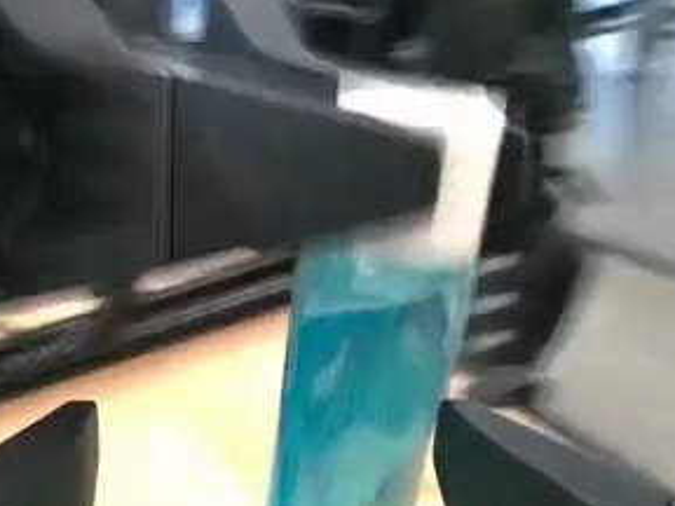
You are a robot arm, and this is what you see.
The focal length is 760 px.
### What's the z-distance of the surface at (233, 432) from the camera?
504 mm.

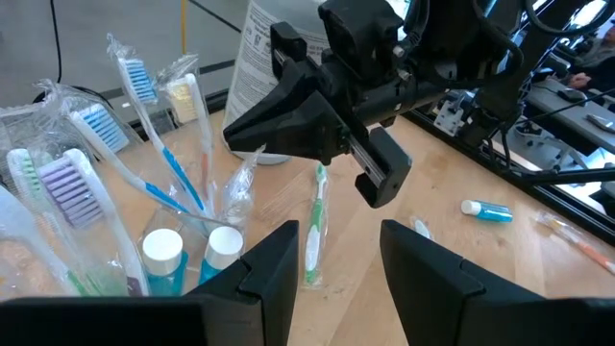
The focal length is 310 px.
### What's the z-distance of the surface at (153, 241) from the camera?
190 mm.

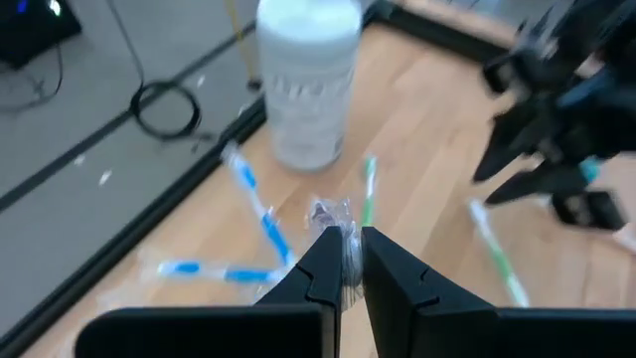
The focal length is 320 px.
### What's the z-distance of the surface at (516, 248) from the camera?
417 mm.

